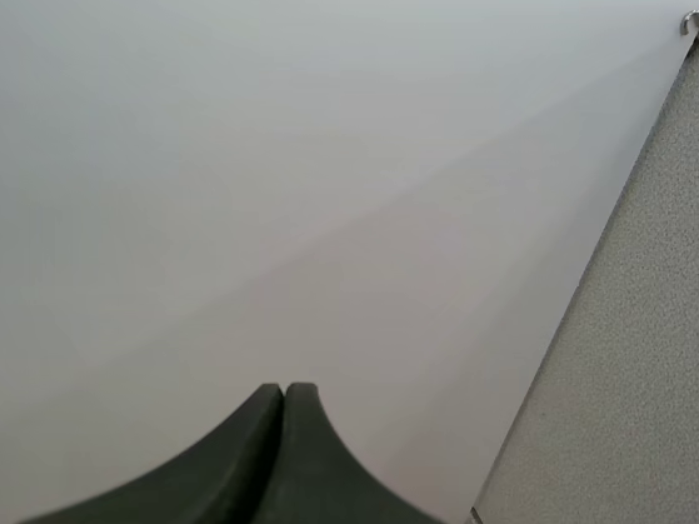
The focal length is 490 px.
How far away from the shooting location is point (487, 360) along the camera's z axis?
50.3 cm

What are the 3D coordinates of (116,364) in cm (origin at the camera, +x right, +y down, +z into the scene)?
(-18.2, 8.0, 37.3)

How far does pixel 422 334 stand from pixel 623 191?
0.736 feet

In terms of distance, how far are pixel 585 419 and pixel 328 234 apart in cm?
32.4

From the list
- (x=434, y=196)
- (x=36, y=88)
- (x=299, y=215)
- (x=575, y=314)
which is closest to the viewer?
(x=36, y=88)

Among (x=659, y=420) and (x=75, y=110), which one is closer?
(x=75, y=110)

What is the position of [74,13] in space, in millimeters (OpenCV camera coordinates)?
(-148, -134, 259)

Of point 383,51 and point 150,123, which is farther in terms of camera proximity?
point 383,51

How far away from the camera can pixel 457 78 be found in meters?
0.343

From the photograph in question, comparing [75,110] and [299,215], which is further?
[299,215]

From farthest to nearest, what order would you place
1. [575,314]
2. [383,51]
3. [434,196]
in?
1. [575,314]
2. [434,196]
3. [383,51]

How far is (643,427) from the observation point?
16.60 inches

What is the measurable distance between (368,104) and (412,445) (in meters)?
0.376

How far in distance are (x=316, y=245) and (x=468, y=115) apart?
0.148 m

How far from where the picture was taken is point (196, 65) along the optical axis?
289 mm

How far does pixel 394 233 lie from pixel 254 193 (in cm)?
11.7

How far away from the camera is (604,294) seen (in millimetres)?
461

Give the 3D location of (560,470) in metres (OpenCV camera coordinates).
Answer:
(0.223, 0.221, 0.507)

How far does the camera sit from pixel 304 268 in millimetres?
381

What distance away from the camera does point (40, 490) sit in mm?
410

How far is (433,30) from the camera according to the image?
1.055 feet

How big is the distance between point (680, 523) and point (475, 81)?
0.388 metres

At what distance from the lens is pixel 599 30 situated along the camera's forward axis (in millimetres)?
357
